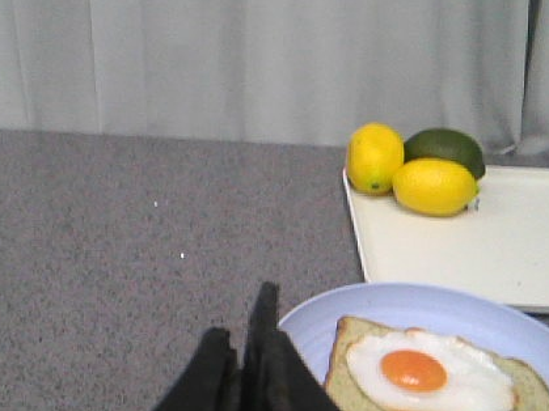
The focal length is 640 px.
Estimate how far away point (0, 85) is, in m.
0.78
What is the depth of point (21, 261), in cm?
55.6
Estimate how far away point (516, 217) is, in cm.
65.7
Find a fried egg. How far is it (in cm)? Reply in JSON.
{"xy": [427, 377], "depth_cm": 39.5}
